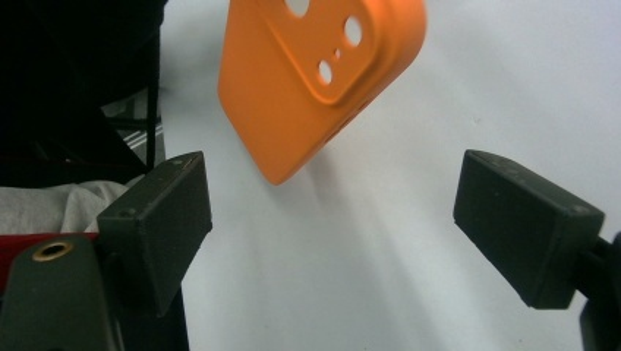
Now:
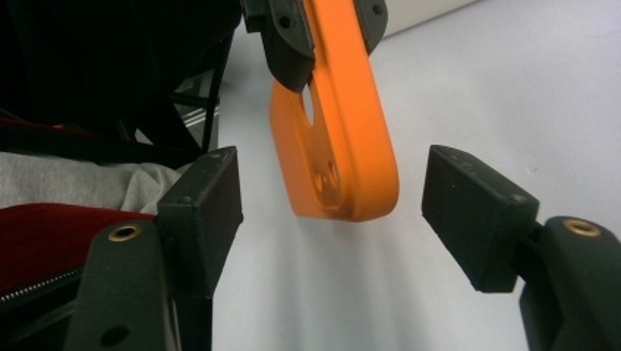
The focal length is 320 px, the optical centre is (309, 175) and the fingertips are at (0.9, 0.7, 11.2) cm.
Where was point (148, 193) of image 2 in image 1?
[92, 211]
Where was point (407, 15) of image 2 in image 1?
out of view
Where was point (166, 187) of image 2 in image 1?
[110, 201]
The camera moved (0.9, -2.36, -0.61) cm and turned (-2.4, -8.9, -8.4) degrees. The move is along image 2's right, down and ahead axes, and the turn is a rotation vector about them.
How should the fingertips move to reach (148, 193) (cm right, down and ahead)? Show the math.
In image 1: (92, 211)
Lens distortion: small
Corrected for the turn = (92, 211) rotated by (2.4, 8.9, 8.4) degrees = (157, 169)
Disparity in y = 169 - 193 = -24 px
Pixels from centre = 169 - 175 = -6 px
Depth = (focal length * move down - pixels from centre * move ahead) / disparity = (320 * (-2.36) - (-6) * (-0.61)) / (-24) = (-755.2 - 3.66) / (-24) = -758.86 / (-24) = 31.6 cm
Right of the camera ~ -16.1 cm
Down from the camera ~ 1.9 cm
From the fingertips = (right, down, depth) - fingertips = (-16.1, 1.9, 31.6) - (0.9, 0.7, 11.2) = (-17.0, 1.2, 20.4) cm
Between the fingers? no
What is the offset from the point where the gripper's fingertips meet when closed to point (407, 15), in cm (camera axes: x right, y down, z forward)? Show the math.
In image 1: out of view, so can't triangulate
Depth by eye ~ 29.3 cm
Right of the camera ~ 9.1 cm
Down from the camera ~ -14.8 cm
From the fingertips = (right, down, depth) - fingertips = (9.1, -14.8, 29.3) - (0.9, 0.7, 11.2) = (8.2, -15.5, 18.1) cm
Between the fingers? no
